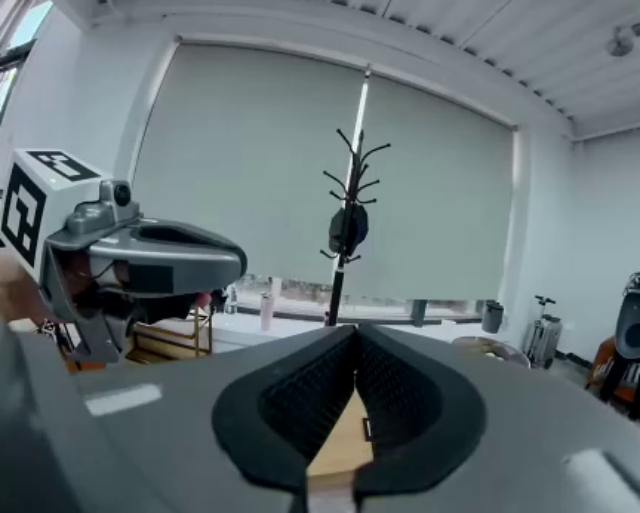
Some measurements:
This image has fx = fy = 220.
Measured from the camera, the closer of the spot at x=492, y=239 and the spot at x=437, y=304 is the spot at x=492, y=239.
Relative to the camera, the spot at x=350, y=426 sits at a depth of 0.81 meters.
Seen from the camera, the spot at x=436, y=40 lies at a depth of 1.17 meters.
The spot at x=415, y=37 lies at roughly 1.17 meters from the camera.
